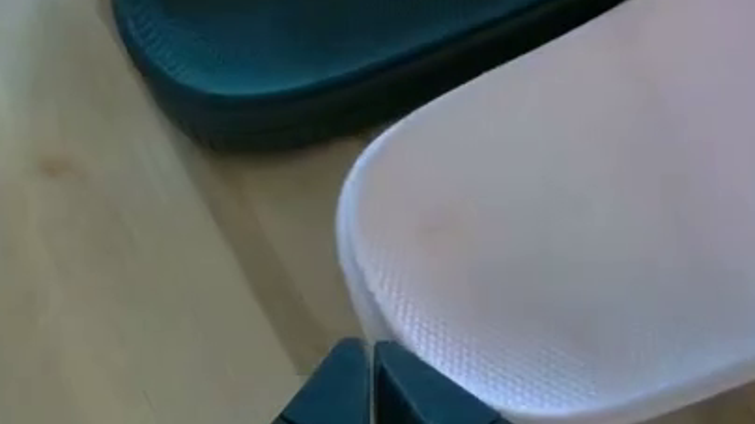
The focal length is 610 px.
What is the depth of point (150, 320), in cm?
15.7
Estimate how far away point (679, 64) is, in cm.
14.7
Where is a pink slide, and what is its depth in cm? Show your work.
Location: (634, 219)
Endpoints: (604, 15), (737, 384)
Size in the image = sqrt((737 - 604)^2 + (384 - 15)^2) = 392 px
Physical size: about 9.3 cm
Distance = focal length * physical size / size in the image = 610 * 9.3 / 392 = 14.5 cm
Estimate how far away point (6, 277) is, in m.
0.167
